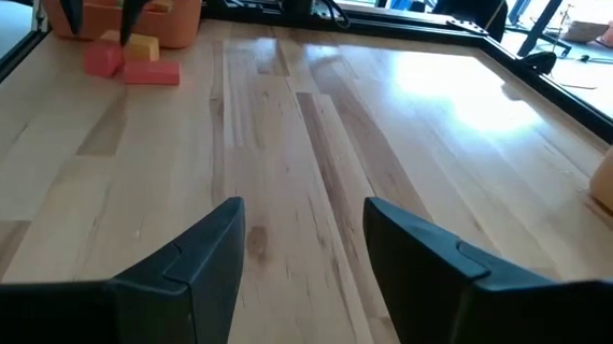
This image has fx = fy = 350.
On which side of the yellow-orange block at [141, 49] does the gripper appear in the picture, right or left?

Right.

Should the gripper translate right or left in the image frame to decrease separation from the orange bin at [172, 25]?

Left.

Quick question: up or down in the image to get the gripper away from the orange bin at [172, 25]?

Down.

